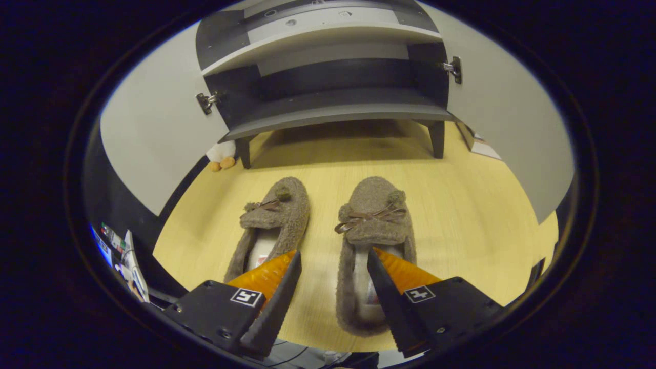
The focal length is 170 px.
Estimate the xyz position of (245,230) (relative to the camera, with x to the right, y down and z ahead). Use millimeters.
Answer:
(-111, 63, 192)

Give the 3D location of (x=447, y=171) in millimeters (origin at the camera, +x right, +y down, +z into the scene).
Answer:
(244, -39, 271)

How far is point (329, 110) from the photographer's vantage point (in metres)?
0.260

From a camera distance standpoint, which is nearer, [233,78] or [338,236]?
[338,236]

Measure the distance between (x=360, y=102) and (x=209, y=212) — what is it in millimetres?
434

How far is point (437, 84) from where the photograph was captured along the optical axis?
0.685 ft

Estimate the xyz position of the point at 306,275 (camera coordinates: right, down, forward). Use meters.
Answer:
(-0.030, 0.136, 0.194)

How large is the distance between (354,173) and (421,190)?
0.436 ft

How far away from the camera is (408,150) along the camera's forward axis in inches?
13.22

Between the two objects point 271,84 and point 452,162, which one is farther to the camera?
point 271,84

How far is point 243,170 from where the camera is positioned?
0.401m

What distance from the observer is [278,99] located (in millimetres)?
438

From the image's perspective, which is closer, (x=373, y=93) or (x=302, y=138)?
(x=373, y=93)

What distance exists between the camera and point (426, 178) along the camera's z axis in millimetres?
272

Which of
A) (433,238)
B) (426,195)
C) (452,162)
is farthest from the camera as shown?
(452,162)

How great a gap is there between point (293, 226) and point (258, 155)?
0.336 meters

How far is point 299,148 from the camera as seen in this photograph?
0.416 metres

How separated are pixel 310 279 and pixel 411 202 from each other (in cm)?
20.3

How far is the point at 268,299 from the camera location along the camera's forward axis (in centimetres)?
7.1

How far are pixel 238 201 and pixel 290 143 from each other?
0.776 feet

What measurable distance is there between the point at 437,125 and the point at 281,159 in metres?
0.372

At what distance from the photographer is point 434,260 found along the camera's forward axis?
170 millimetres

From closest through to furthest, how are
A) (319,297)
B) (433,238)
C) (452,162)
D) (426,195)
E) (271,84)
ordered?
(319,297)
(433,238)
(426,195)
(452,162)
(271,84)
